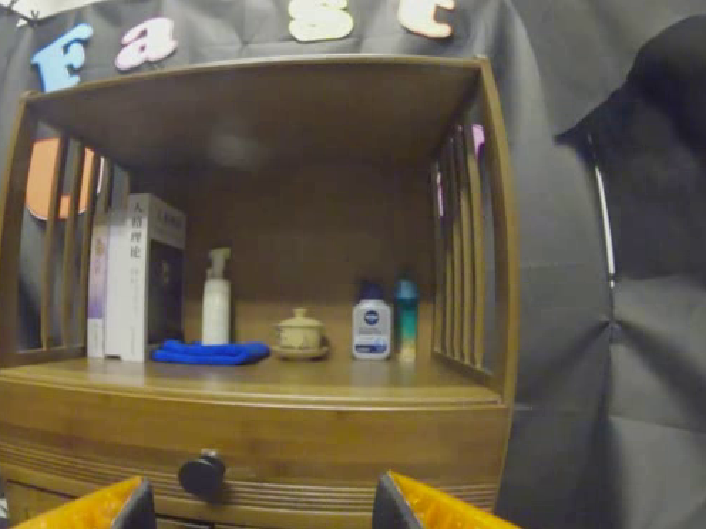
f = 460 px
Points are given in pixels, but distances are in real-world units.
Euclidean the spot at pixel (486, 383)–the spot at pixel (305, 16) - 118.0 centimeters
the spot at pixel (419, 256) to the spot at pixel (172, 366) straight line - 43.4 centimeters
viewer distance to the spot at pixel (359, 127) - 61.6 centimeters
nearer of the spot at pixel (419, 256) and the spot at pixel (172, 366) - the spot at pixel (172, 366)
